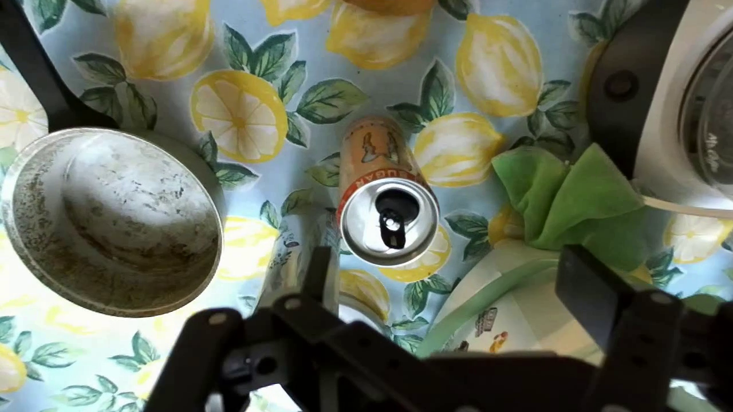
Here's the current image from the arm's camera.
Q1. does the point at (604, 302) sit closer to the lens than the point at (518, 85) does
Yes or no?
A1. yes

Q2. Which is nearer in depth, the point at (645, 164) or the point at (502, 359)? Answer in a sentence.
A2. Comparing the point at (645, 164) and the point at (502, 359), the smaller distance from the camera belongs to the point at (502, 359).

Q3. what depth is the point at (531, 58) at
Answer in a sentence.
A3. Along the camera's viewing axis, the point at (531, 58) is 34.1 cm out.

